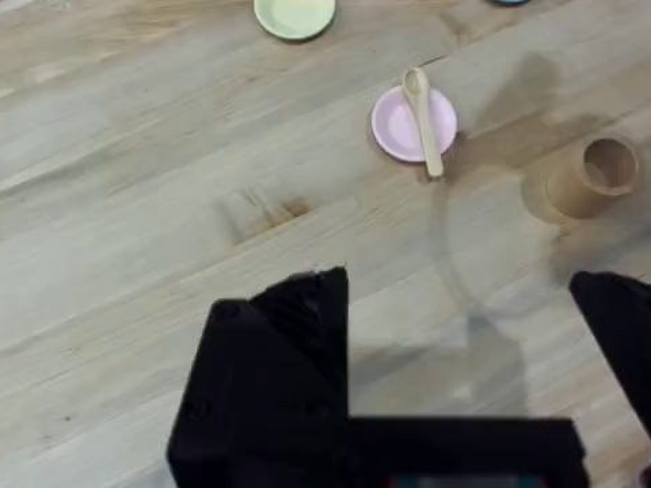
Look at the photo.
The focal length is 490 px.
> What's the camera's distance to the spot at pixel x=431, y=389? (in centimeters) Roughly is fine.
41 centimeters
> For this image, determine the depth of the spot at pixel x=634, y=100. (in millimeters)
471 millimeters
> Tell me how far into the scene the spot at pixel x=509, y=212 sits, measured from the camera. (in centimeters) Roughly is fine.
45 centimeters
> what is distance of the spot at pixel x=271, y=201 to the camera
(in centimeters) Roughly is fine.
45 centimeters
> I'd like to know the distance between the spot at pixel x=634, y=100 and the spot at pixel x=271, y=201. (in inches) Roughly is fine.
14 inches
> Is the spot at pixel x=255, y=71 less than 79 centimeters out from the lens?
yes
